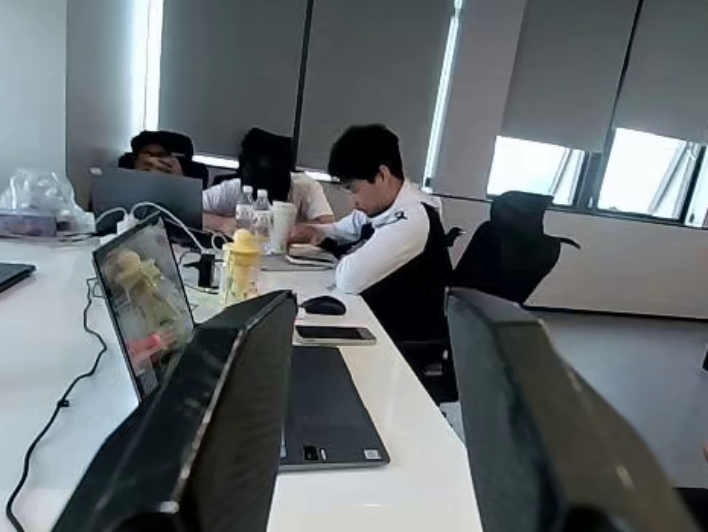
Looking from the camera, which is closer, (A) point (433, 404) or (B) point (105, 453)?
(B) point (105, 453)

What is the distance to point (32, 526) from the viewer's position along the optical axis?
0.409m

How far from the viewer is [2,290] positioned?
914 mm

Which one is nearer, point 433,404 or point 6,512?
point 6,512

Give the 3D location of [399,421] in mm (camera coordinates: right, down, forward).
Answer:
(62, 211, 623)

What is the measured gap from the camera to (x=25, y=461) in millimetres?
485

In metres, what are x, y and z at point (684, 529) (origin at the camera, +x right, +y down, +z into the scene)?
(0.035, 0.028, 0.047)

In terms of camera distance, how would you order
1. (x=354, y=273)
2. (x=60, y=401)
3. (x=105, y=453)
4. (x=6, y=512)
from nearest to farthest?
(x=105, y=453) < (x=6, y=512) < (x=60, y=401) < (x=354, y=273)

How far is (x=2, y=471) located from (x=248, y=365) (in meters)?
0.546

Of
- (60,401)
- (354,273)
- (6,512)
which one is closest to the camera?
(6,512)

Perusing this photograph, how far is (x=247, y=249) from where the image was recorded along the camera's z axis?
884mm

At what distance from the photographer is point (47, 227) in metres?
1.394

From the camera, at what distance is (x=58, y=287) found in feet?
3.213

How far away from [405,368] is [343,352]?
116 mm

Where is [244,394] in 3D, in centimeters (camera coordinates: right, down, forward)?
(-1.6, 1.9, 6.8)

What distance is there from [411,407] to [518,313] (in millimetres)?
625

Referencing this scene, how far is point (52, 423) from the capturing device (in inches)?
21.61

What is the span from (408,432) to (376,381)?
0.443ft

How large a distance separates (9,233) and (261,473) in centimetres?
159.1

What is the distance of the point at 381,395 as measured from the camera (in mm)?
690

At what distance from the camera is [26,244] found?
4.143 ft

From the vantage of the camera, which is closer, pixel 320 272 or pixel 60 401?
pixel 60 401

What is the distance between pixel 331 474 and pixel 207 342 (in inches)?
19.24
